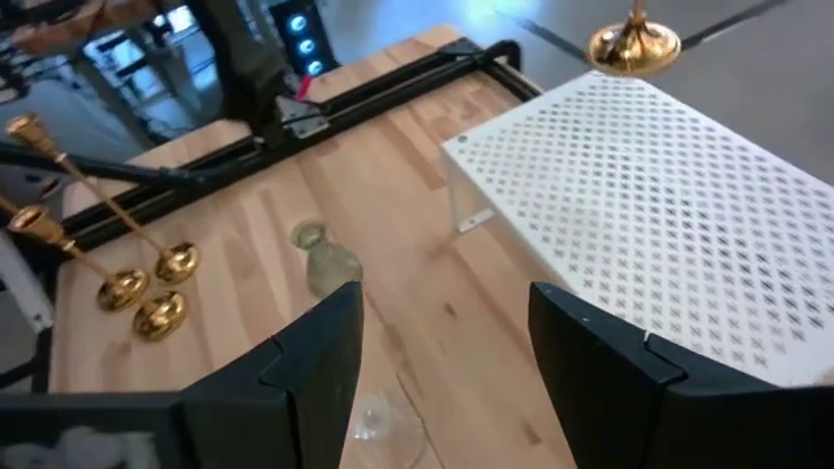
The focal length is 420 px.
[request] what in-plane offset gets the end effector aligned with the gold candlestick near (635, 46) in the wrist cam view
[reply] Aiming the tool tip at the gold candlestick near (635, 46) without moving forward requires 15.4 centimeters right and 7.4 centimeters up.
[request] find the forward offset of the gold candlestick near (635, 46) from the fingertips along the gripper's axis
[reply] Looking down the gripper's axis, the fingertips are behind the gold candlestick near (635, 46) by 24.6 centimeters.
